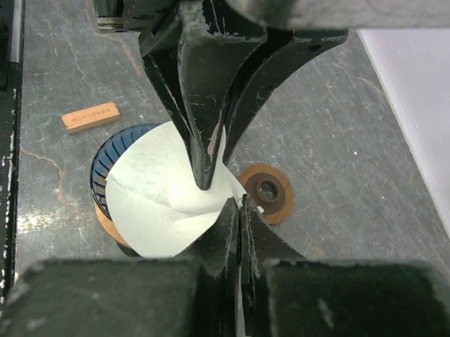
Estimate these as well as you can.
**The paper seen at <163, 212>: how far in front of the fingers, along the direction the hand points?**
0.9 centimetres.

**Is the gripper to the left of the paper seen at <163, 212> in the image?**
No.

